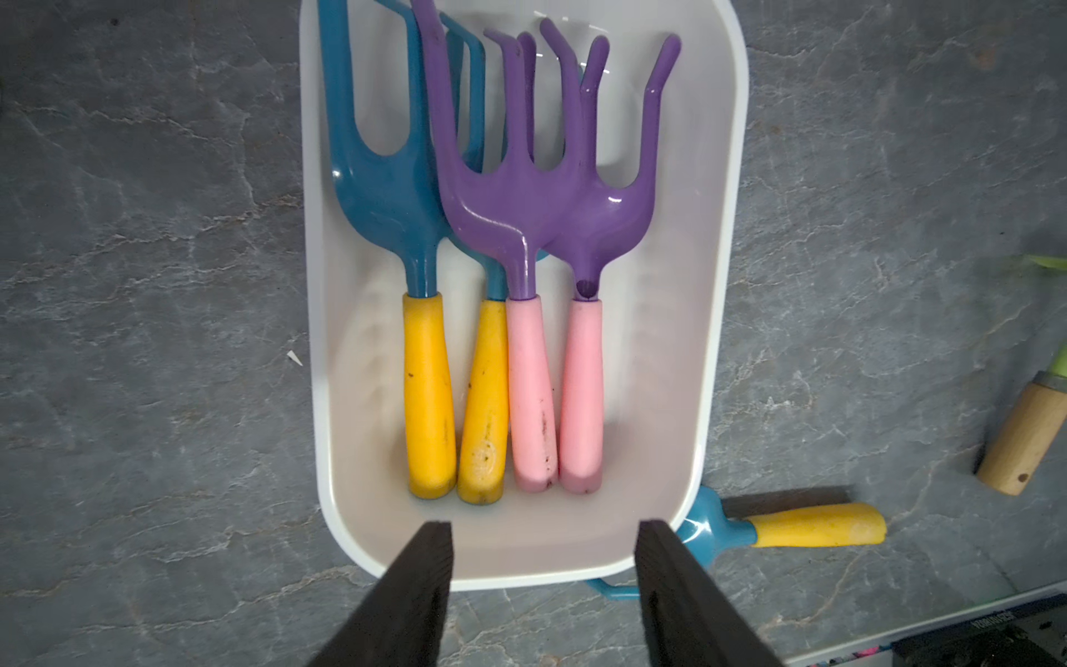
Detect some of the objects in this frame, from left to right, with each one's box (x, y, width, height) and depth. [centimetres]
white plastic tray: [300, 0, 448, 590]; 19.6 cm
blue garden fork: [319, 0, 166, 499]; 14.9 cm
purple garden fork: [412, 0, 182, 492]; 16.5 cm
blue garden fork: [441, 14, 95, 490]; 19.2 cm
purple garden fork: [546, 34, 135, 459]; 18.2 cm

